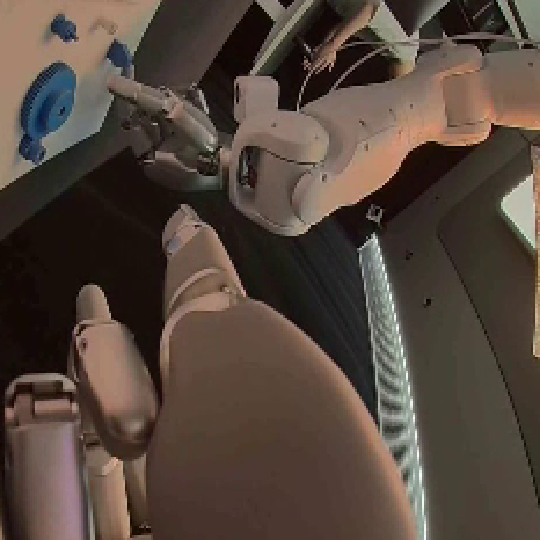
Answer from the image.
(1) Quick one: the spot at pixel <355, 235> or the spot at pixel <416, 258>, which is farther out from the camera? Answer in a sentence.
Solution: The spot at pixel <355, 235> is the more distant one.
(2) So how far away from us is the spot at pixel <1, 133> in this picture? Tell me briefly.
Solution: 0.19 metres or so.
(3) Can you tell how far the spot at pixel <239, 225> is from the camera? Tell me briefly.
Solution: Roughly 1.38 metres from the viewpoint.
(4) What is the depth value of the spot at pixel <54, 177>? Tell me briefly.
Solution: Close to 0.35 metres.
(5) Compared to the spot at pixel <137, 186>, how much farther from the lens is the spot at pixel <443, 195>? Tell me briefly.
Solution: 1.85 metres more distance.
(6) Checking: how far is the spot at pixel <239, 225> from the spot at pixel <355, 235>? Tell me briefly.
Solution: Close to 2.19 metres.
